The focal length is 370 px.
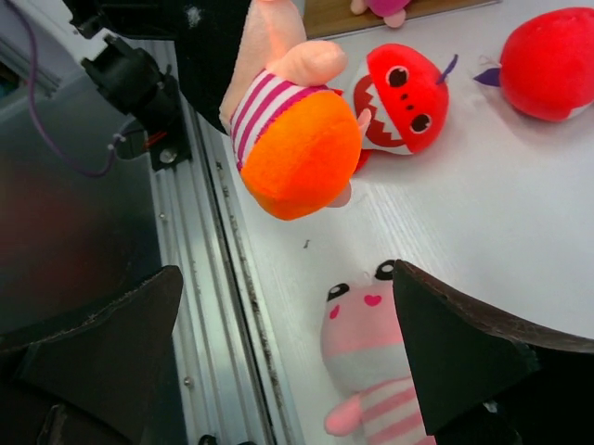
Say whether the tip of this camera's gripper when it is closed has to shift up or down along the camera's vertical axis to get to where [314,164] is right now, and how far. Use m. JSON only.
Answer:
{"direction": "up", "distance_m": 0.052}

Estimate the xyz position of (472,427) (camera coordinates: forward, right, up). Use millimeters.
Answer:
(81, 39, -45)

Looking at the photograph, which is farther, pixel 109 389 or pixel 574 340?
pixel 109 389

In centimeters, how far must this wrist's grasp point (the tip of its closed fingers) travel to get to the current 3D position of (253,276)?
32.2

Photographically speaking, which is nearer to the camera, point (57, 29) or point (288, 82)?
point (288, 82)

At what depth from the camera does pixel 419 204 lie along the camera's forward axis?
43.2 centimetres

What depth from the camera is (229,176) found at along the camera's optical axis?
542mm

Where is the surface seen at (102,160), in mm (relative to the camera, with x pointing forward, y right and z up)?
(644, -347, 114)

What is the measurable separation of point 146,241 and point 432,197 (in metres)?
0.401

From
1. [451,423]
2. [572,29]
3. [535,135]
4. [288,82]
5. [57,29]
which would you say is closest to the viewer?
[451,423]

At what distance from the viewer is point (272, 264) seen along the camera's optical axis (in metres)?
0.462

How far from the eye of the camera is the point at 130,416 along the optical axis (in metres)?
0.104

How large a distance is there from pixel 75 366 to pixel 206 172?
503mm

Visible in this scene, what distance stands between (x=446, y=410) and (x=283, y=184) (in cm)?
13.9

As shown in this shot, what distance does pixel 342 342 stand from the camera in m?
0.330

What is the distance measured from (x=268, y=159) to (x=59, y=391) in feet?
0.489

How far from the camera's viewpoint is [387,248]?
0.423m

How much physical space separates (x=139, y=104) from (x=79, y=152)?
214mm

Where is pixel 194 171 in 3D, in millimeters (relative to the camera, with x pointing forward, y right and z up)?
(564, -161, 83)

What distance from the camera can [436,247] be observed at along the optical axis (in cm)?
40.6

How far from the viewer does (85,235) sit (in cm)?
58.4

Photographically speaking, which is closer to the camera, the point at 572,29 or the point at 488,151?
the point at 572,29

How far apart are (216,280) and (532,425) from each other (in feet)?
1.457

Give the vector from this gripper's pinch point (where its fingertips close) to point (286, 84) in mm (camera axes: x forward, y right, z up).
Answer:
(50, -2, 96)

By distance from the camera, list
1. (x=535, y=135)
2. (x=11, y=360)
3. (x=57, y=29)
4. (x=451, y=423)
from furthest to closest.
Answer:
(x=57, y=29)
(x=535, y=135)
(x=451, y=423)
(x=11, y=360)

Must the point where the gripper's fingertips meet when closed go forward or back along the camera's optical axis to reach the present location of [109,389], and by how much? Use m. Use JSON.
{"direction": "back", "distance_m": 0.056}

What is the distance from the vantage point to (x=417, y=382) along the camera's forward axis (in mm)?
120
